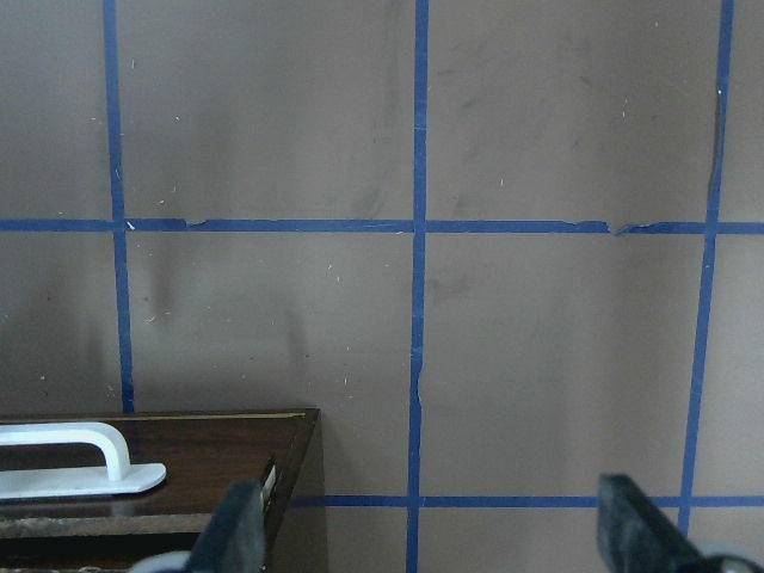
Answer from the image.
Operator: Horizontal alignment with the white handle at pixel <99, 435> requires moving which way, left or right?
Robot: left
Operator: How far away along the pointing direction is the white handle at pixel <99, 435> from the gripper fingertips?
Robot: 0.175 meters
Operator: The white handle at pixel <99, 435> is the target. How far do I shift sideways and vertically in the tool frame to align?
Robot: left by 0.189 meters, down by 0.051 meters
